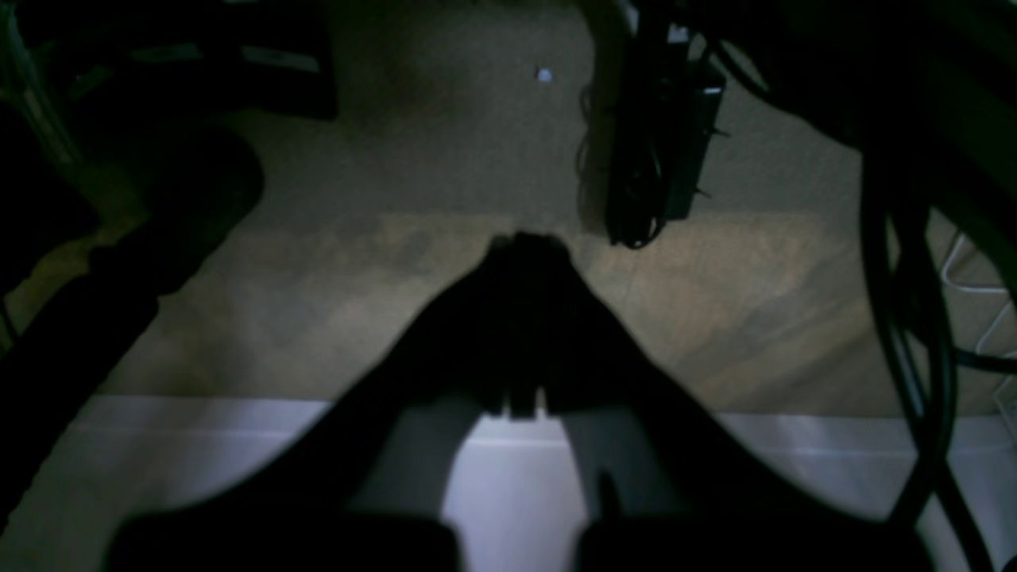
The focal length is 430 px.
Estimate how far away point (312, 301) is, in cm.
88.7
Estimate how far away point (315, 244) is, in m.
0.788
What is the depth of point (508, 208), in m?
0.728
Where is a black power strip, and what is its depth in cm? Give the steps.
Position in the image: (663, 134)
Endpoints: (618, 118), (710, 137)
Size in the image = √((710 − 618)² + (137 − 118)²) = 94 px
True size ≈ 12.1 cm
Depth = focal length × true size ÷ size in the image = 430 × 12.1 ÷ 94 = 55.4 cm
